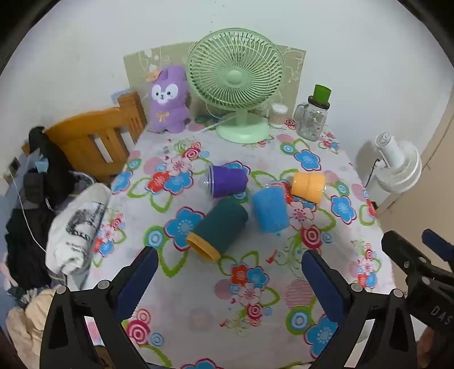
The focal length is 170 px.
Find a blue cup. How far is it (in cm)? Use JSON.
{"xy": [268, 201], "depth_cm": 30.2}
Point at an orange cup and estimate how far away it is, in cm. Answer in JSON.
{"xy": [308, 186], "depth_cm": 33.7}
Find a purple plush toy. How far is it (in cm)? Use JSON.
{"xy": [167, 92], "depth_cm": 43.3}
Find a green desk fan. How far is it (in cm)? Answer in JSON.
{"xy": [235, 67], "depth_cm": 27.7}
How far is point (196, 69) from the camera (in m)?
0.300
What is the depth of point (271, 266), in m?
0.294
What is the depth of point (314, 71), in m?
0.429
